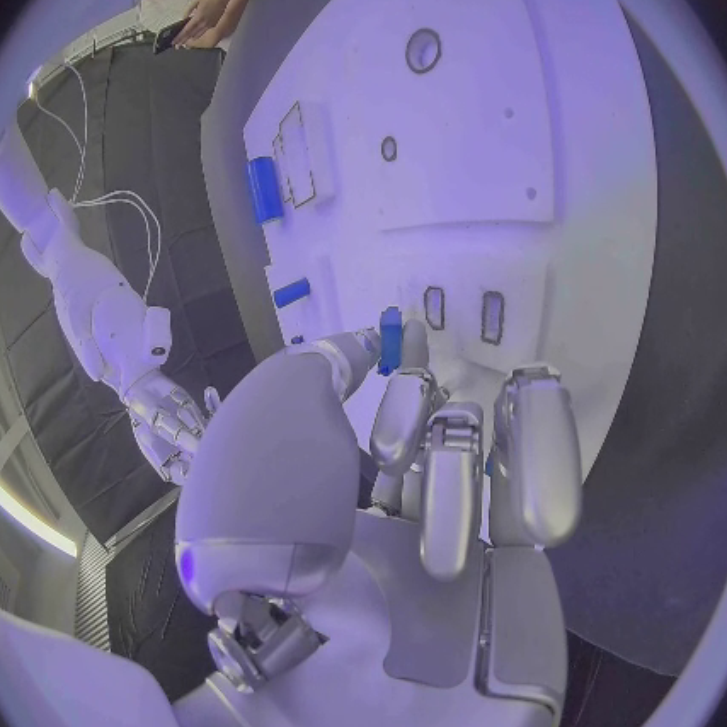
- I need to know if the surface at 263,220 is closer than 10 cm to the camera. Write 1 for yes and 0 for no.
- 0
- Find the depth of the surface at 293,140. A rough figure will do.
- 16 cm
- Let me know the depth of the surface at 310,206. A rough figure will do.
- 20 cm
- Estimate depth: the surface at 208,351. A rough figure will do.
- 95 cm
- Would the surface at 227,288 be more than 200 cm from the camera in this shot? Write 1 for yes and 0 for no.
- 0
